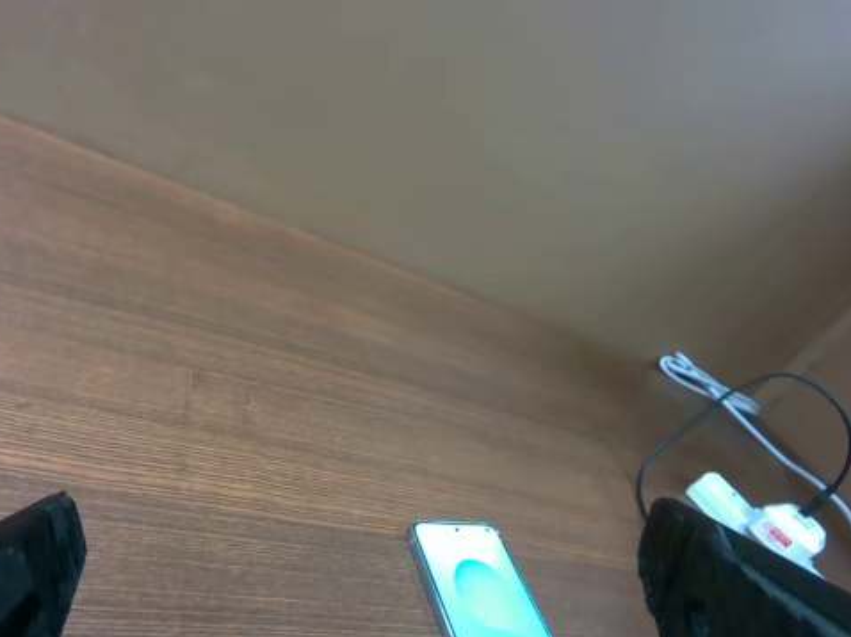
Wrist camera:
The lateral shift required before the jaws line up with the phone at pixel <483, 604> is 6.4 cm right.
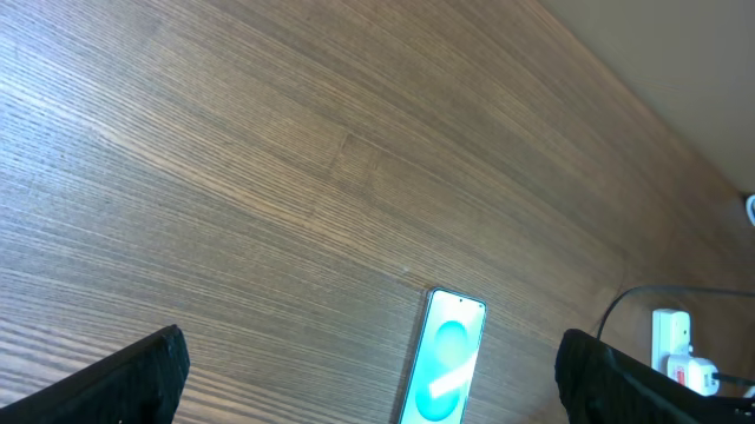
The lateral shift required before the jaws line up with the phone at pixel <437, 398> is 5.6 cm right.
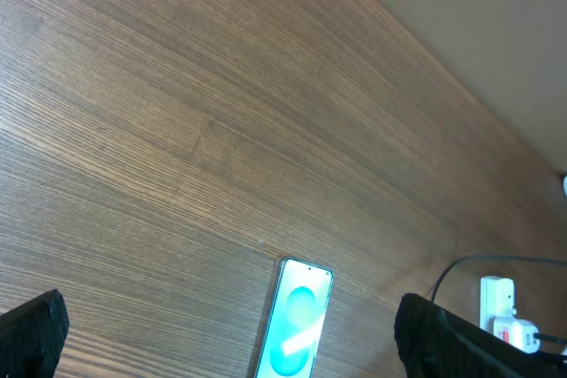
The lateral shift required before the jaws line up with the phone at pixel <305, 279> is 7.5 cm right.
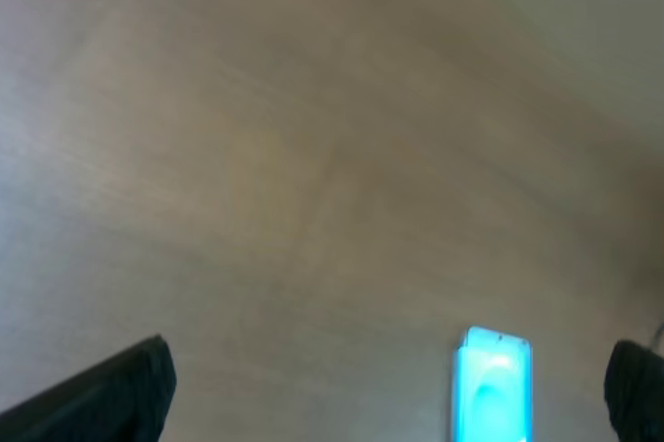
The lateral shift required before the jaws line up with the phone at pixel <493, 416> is 7.0 cm right.
